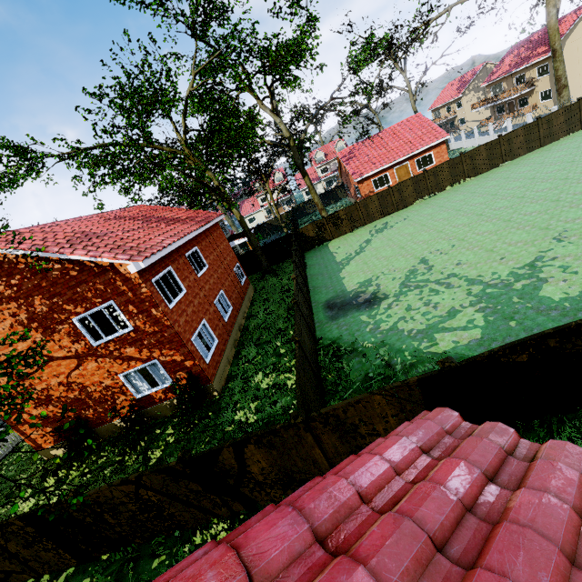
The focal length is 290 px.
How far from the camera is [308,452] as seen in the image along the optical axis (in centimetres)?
694

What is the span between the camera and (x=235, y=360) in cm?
1547

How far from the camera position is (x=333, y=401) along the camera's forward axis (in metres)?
9.89

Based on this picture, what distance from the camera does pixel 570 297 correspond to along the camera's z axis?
9430 mm

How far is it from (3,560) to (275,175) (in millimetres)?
66987

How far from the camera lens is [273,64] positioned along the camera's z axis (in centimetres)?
2828

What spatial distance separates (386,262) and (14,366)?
681 inches

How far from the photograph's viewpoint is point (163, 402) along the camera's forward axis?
1325 cm

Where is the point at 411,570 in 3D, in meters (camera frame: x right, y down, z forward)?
(0.69, 1.60, 1.66)

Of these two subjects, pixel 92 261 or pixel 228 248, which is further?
pixel 228 248

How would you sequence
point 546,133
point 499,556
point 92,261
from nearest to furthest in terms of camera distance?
point 499,556, point 92,261, point 546,133

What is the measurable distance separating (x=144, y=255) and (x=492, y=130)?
43.4m

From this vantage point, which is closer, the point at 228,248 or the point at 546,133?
the point at 228,248

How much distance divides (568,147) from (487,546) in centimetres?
3145

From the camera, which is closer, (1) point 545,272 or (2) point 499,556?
(2) point 499,556

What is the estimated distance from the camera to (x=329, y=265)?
22.4 metres

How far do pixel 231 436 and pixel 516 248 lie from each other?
1454 centimetres

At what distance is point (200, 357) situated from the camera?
41.9ft

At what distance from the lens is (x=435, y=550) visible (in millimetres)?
1797

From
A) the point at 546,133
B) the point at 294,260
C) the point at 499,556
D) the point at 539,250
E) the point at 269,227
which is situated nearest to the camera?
the point at 499,556

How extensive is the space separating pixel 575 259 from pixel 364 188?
24.7 m

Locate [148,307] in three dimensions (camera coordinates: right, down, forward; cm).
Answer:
(-562, 66, 1150)

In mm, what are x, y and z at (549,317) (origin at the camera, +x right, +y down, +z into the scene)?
(8078, 838, 9086)
